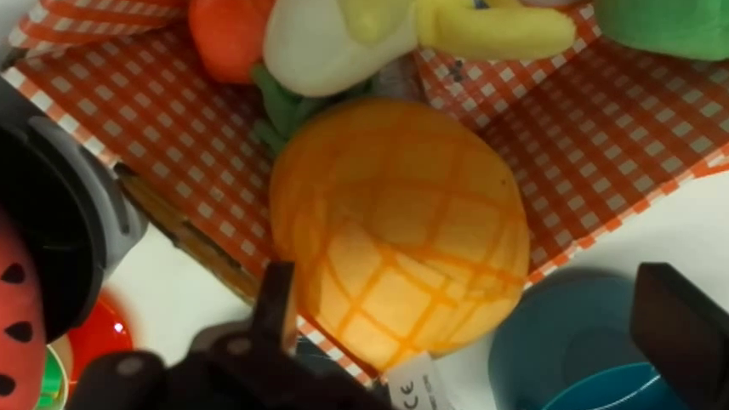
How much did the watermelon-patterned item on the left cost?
The photo can't tell.
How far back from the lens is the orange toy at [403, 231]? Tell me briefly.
Around 17.9 centimeters.
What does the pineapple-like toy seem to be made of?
It seems to be made of soft, stuffed fabric.
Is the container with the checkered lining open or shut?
It is open, with soft toys visible inside it.
